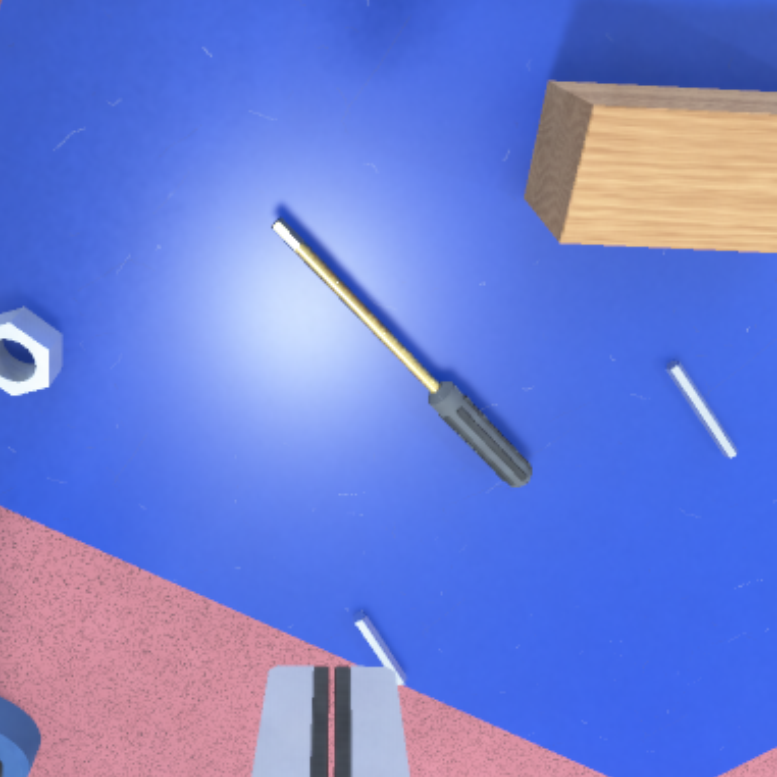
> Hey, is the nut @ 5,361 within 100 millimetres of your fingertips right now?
no
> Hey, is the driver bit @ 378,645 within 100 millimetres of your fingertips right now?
no
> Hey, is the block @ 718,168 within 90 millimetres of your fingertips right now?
no
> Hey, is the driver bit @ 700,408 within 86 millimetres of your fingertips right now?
no
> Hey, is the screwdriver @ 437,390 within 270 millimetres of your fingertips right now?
yes
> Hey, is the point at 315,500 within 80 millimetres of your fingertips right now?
no
